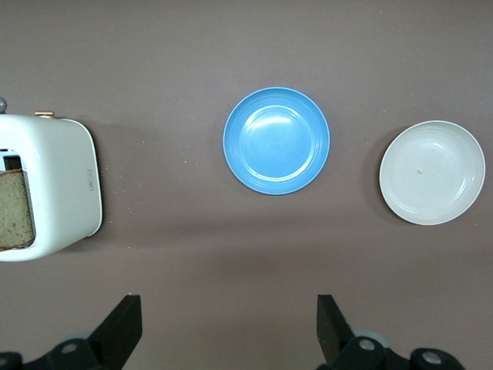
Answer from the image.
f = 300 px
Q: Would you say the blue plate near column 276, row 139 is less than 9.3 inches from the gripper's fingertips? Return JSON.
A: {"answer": false}
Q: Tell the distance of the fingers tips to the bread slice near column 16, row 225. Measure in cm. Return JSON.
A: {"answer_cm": 42}
